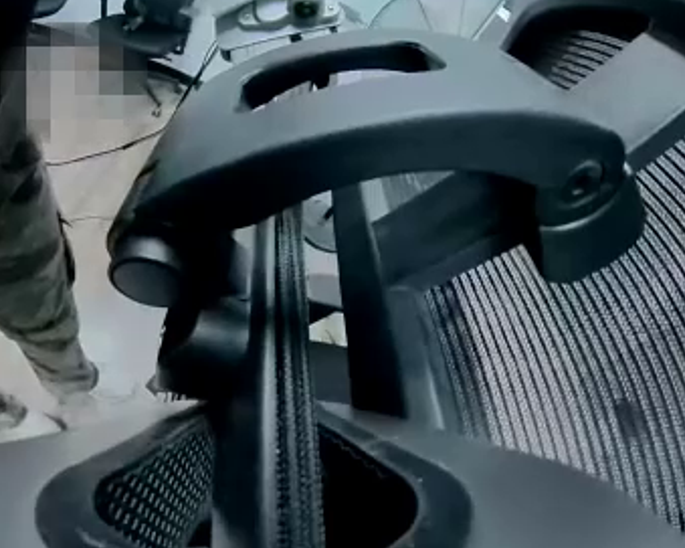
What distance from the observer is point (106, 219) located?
0.990 meters

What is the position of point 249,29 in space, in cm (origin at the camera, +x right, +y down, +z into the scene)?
(-6.0, -18.7, 18.4)

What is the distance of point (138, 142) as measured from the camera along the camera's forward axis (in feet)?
4.204

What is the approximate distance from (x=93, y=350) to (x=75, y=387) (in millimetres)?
152

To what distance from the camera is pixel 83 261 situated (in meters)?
0.860

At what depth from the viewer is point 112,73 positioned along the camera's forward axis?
140.6 centimetres

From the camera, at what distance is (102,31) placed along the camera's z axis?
98.1 centimetres

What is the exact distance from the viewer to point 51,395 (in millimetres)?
620

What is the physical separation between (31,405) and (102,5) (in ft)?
6.774

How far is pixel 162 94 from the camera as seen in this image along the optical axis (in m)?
1.574

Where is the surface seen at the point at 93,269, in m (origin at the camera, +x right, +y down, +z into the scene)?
(-0.896, -0.002, 0.875)

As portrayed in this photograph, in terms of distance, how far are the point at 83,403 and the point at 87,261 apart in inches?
20.58

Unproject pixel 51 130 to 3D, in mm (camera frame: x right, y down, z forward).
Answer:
(-1414, -727, 977)

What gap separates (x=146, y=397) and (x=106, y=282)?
1.471 feet

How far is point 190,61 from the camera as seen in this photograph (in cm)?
167.4

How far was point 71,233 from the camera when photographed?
2.849 feet
